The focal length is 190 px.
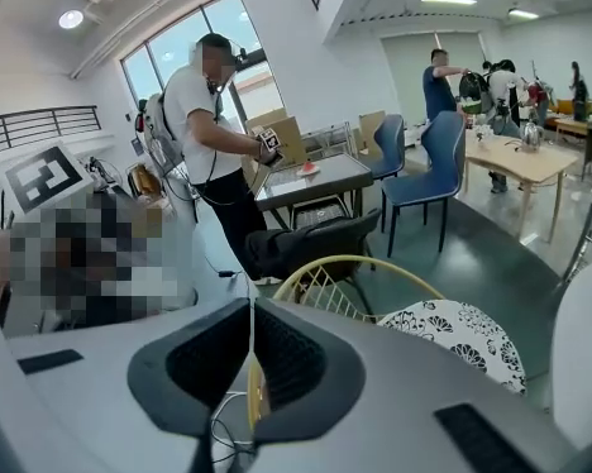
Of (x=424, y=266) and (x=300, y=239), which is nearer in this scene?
(x=300, y=239)

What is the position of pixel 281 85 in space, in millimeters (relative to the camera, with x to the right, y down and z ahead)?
(-166, -2891, 3004)

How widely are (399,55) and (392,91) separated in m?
0.817

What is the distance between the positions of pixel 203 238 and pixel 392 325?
7.669 feet

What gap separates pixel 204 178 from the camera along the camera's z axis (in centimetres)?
86.7

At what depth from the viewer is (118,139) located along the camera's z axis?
299.0 centimetres

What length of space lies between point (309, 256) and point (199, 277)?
144.4 centimetres

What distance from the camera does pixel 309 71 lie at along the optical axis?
2.891 meters

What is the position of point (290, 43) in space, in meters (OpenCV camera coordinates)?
(0.083, -3.611, 2.572)

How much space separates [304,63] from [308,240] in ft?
13.009

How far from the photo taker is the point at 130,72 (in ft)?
7.853

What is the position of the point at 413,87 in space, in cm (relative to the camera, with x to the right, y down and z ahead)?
(258.8, -288.7, 306.0)

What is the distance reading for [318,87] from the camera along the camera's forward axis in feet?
10.055

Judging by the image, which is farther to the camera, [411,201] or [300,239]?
[411,201]

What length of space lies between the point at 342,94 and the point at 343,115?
427 mm

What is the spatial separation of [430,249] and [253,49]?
433.3 centimetres

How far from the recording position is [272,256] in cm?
59.6

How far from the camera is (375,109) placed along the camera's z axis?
330.4 cm

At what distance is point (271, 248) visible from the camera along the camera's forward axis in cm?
58.8

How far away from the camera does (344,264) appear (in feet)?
2.336
